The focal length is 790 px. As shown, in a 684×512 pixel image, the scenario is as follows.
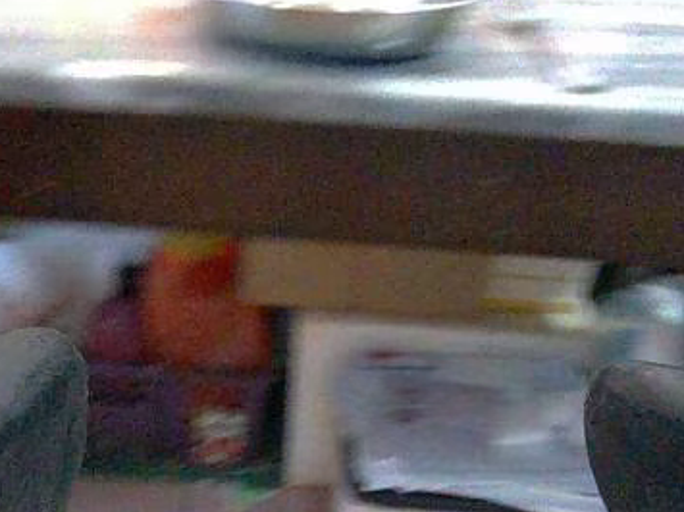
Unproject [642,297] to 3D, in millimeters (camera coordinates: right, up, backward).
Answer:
(383, -54, -1019)

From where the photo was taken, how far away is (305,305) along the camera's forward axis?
97.2cm

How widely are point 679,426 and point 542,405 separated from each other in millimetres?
849

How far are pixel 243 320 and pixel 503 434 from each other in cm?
35.7

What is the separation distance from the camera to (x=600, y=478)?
102 mm

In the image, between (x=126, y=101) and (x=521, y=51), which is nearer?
(x=126, y=101)

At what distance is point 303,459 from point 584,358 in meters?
0.40

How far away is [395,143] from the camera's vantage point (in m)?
0.40

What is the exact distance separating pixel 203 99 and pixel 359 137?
79 mm

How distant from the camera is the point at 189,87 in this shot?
36.8 centimetres

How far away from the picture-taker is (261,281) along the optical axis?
948 millimetres

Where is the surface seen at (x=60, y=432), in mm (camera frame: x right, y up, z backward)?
(-32, -20, -86)

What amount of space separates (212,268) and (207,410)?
208mm

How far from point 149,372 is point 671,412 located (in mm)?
980

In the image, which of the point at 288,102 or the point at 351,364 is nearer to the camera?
the point at 288,102

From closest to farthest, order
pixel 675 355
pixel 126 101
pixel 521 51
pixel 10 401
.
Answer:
pixel 10 401
pixel 126 101
pixel 521 51
pixel 675 355

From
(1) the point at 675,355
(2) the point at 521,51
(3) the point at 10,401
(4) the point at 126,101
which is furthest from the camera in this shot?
(1) the point at 675,355

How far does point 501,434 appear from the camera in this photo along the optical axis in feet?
2.81

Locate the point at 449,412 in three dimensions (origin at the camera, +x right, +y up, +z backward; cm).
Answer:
(12.1, -17.7, -87.7)

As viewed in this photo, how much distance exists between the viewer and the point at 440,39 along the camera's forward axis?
406mm

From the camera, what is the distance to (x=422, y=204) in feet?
1.39

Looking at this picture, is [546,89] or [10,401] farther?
[546,89]

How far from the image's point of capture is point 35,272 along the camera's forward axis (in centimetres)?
102.4
